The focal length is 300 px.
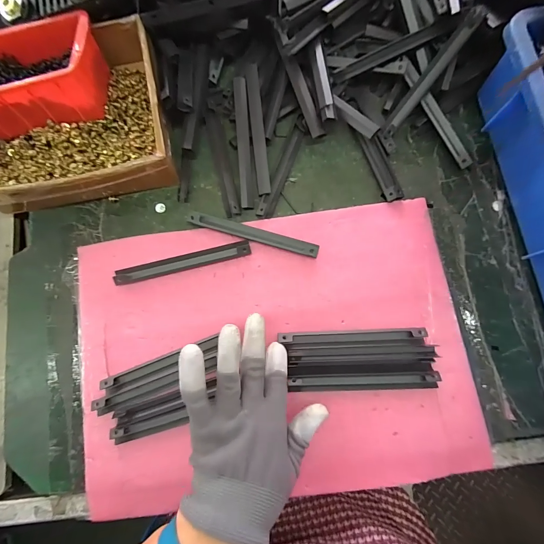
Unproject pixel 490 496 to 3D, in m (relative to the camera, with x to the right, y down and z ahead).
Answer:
(0.674, 0.703, 0.921)

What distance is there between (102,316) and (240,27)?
351 mm

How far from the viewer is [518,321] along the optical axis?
319mm

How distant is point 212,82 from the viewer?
1.216ft

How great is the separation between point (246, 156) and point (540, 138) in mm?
277

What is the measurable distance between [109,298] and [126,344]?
53 mm

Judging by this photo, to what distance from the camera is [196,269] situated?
0.32 metres

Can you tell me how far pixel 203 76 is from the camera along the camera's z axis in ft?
1.18

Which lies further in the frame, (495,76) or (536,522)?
(536,522)

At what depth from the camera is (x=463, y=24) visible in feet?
1.12

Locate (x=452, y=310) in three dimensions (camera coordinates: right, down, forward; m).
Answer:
(0.184, 0.041, 0.316)

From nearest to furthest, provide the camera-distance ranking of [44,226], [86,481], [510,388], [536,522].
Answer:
1. [86,481]
2. [510,388]
3. [44,226]
4. [536,522]

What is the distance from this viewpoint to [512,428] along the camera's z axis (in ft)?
0.96

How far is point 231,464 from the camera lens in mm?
213

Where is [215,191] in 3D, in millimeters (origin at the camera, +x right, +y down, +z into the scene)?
(-68, -92, 349)

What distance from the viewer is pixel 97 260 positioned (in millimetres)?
315

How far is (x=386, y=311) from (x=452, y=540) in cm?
107.2

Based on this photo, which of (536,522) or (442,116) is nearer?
(442,116)

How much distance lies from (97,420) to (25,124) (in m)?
0.32

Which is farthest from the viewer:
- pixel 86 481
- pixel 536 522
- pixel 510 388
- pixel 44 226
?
pixel 536 522

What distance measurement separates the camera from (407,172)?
355mm

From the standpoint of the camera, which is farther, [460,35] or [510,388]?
[460,35]

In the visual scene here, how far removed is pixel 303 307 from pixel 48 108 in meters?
0.34
